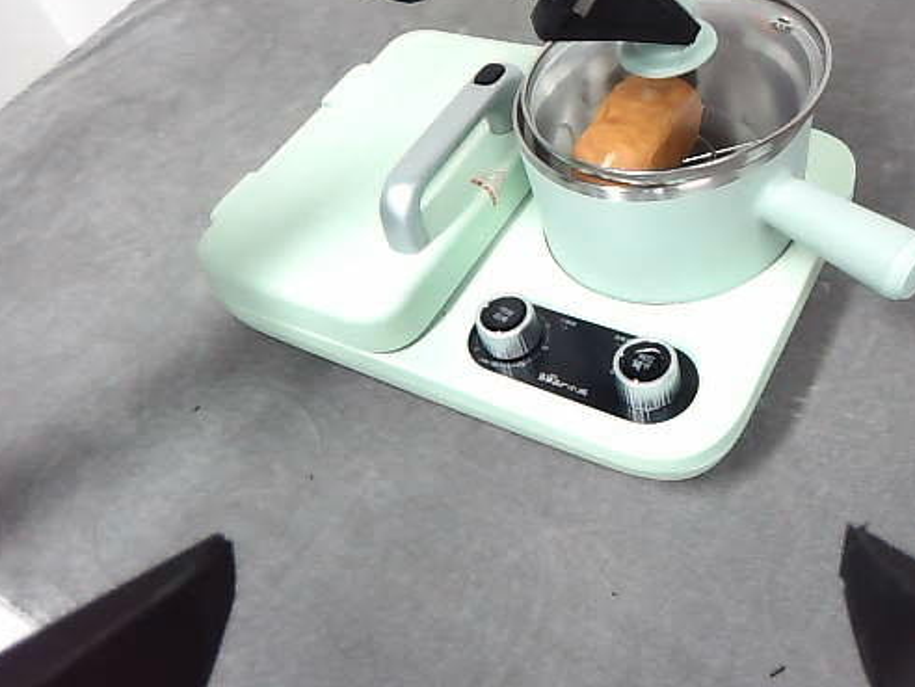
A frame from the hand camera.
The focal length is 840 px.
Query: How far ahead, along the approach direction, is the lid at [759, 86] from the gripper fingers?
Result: Estimated 356 mm.
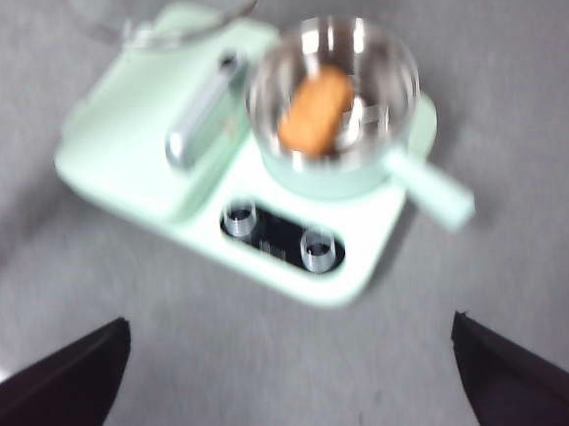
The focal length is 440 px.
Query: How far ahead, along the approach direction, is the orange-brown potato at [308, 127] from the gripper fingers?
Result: Estimated 288 mm.
